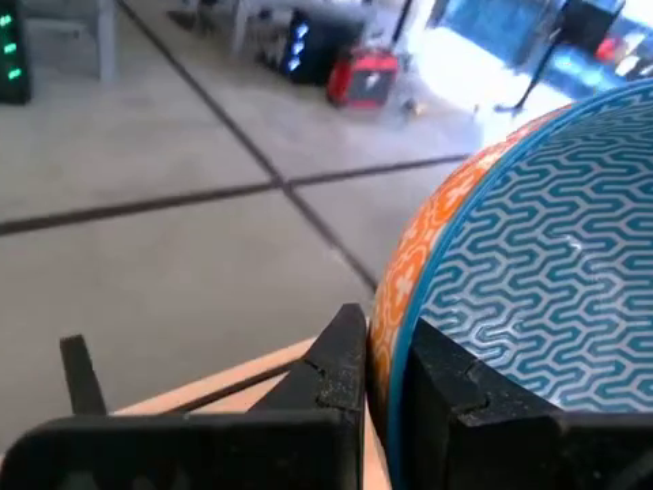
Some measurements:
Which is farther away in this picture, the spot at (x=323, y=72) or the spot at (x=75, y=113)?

The spot at (x=323, y=72).

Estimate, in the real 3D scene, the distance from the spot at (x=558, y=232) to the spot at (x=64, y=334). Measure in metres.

About 1.50m.

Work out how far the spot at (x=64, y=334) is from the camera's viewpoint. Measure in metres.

About 1.33m.

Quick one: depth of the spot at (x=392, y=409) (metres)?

About 0.08m.

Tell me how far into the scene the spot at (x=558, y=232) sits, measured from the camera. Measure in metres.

About 0.13m.

